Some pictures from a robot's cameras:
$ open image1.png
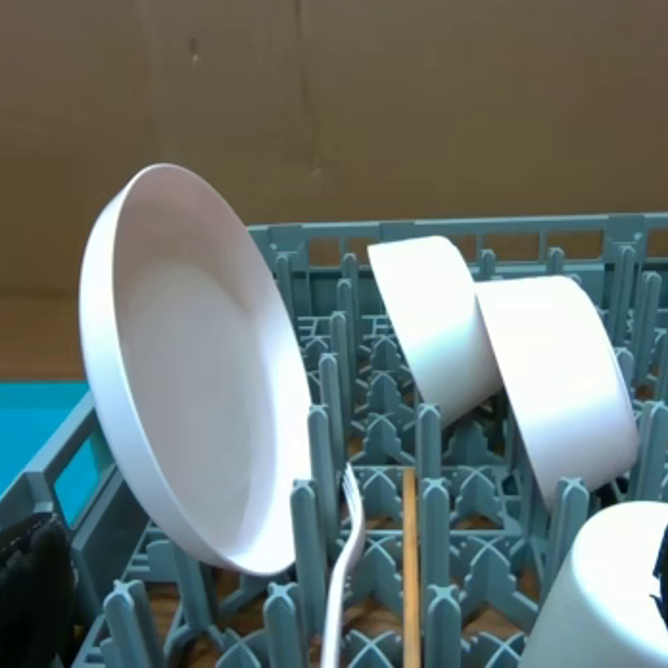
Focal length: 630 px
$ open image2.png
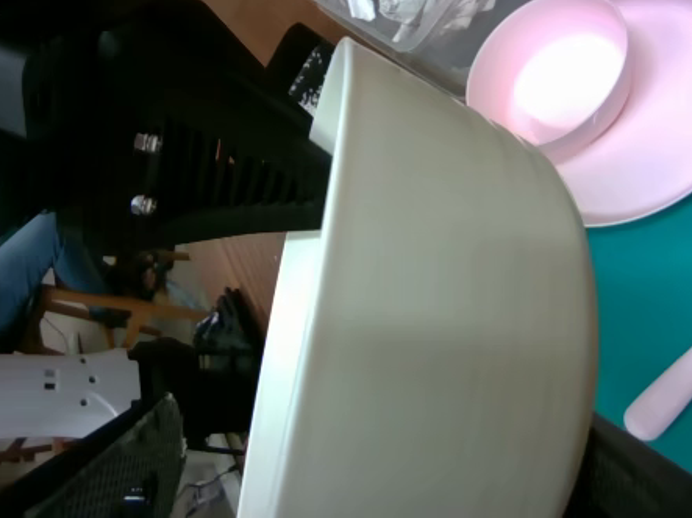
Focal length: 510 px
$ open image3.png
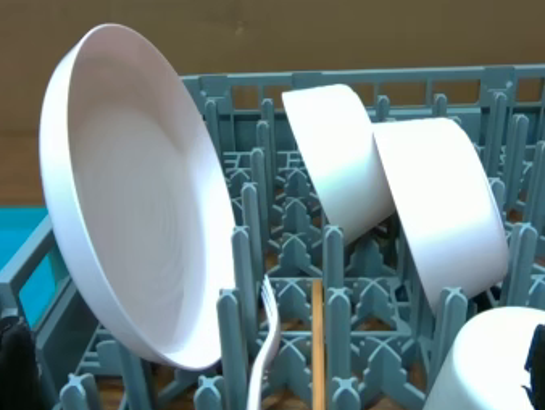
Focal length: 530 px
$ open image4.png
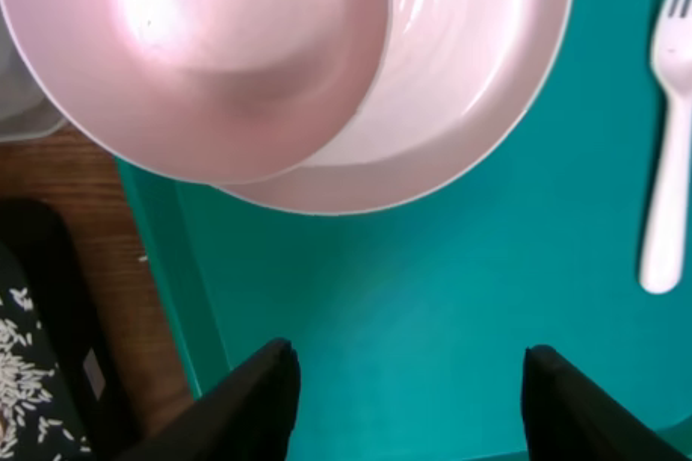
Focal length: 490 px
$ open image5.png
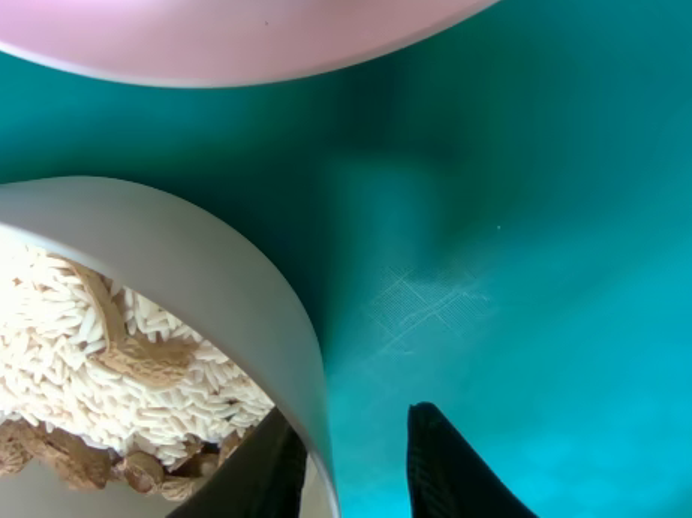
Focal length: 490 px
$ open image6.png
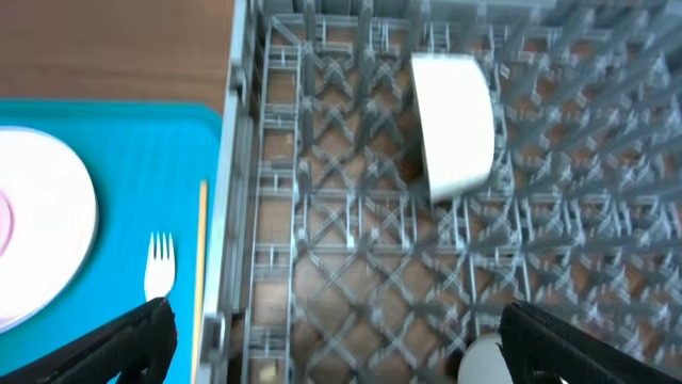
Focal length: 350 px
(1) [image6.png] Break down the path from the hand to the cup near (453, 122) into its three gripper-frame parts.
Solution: Right: 7.6 cm, then up: 1.7 cm, then forward: 15.6 cm
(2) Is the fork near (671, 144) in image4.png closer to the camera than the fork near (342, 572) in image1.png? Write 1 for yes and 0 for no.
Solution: 1
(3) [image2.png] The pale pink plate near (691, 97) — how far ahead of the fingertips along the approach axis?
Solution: 26.4 cm
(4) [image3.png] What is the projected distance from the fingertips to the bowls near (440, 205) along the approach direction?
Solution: 15.5 cm
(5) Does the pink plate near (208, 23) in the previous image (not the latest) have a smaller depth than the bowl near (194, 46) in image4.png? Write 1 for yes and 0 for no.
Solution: 1
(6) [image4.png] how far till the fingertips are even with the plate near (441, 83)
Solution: 13.8 cm
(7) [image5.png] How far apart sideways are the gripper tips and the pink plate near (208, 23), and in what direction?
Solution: Left: 2.5 cm
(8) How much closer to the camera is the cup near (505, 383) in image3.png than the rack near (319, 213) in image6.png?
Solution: 16.9 cm
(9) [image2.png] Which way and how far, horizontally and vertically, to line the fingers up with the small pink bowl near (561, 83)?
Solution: Right: 15.3 cm, then up: 1.6 cm
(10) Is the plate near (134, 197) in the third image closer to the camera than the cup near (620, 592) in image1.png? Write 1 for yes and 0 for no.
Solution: 0
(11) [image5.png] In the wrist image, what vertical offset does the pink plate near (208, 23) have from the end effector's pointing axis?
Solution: Up: 7.0 cm
